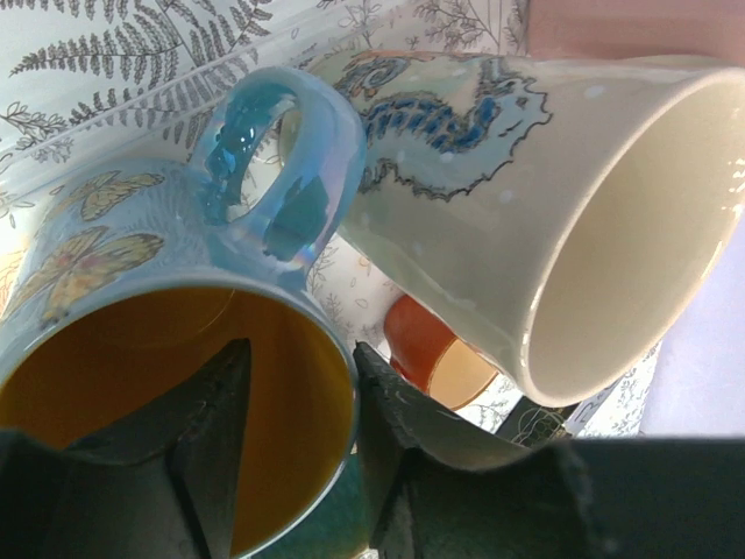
Which appears later when sweeping across the photo from right to left, the cream dragon mug at column 554, row 198 or the blue butterfly mug at column 123, row 245? Answer: the blue butterfly mug
If the photo were cut vertically halfway between the blue butterfly mug at column 123, row 245 and the cream dragon mug at column 554, row 198, would the blue butterfly mug at column 123, row 245 be on the left or right piece? Answer: left
